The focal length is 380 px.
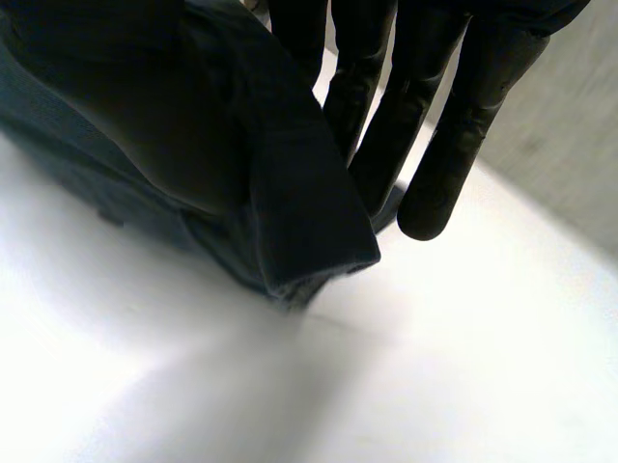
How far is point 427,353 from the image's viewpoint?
272mm

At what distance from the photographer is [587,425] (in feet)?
0.89

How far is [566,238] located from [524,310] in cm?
18.5

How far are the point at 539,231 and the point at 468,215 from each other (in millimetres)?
102

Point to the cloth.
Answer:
(304,207)

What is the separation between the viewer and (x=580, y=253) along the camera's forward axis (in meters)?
0.46

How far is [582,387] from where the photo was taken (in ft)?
0.98

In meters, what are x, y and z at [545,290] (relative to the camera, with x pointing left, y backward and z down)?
(-0.238, -0.374, 0.062)

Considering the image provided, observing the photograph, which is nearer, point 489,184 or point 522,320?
point 522,320

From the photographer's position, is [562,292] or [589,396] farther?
[562,292]

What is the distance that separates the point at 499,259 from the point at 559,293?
0.224 feet

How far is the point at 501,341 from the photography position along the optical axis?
0.30 metres

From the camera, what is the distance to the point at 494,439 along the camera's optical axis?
238 millimetres

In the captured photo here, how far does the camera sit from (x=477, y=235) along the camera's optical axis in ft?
1.32

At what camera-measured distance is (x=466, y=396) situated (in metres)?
0.25

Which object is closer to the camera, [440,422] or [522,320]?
[440,422]

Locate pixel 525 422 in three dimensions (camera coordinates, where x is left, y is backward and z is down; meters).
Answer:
(-0.149, -0.254, 0.132)

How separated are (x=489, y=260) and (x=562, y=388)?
0.13m
